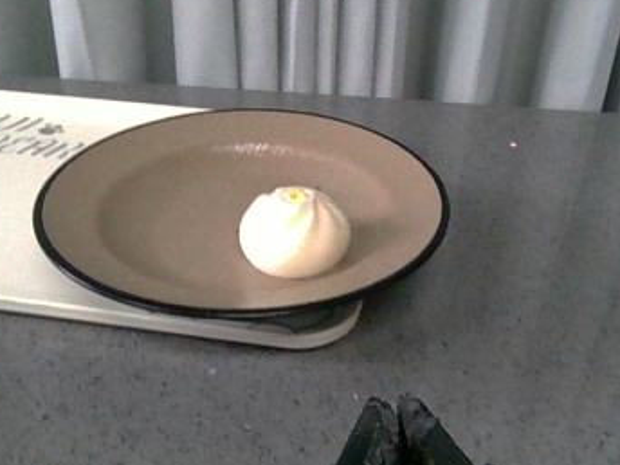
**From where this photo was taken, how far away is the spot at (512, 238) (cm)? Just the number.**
46.9

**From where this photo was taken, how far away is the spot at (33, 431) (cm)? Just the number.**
31.4

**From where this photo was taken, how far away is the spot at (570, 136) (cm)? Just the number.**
61.6

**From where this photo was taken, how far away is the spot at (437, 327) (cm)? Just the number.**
38.5

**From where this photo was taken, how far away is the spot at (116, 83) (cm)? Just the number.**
68.5

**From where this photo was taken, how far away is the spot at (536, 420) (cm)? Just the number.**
32.7

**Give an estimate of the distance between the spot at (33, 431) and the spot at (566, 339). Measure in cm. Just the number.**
26.9

